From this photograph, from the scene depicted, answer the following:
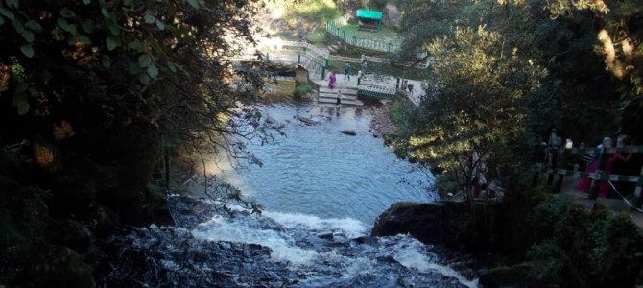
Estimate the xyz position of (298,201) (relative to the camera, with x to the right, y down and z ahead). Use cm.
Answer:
(-72, 182, 1528)

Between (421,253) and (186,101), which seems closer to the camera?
(186,101)

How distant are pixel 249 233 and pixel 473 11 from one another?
15888mm

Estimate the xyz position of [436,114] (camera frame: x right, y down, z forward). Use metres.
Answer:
(2.33, -0.59, 9.73)

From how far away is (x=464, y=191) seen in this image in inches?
448

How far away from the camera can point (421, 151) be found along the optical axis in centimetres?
1013

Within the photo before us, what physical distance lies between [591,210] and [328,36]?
123 feet

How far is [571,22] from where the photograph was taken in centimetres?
1331

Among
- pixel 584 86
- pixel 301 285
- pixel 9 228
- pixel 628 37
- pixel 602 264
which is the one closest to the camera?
pixel 9 228

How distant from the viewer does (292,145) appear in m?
21.0

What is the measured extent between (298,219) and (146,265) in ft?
19.3

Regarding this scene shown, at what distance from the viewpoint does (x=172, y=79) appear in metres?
6.82

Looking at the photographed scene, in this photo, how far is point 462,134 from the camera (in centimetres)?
955

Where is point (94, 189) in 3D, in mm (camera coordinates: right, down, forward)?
(-3543, 712, 7484)

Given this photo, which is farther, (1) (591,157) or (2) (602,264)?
(1) (591,157)

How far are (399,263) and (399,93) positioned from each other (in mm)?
20869

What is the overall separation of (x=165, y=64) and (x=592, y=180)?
771 cm

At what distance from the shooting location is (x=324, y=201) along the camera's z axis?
15461mm

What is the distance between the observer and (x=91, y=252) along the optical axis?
7840mm

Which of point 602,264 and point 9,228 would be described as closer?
point 9,228

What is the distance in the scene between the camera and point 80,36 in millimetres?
3836

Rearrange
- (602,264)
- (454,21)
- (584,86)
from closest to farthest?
(602,264)
(584,86)
(454,21)

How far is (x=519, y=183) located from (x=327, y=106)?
1988 centimetres
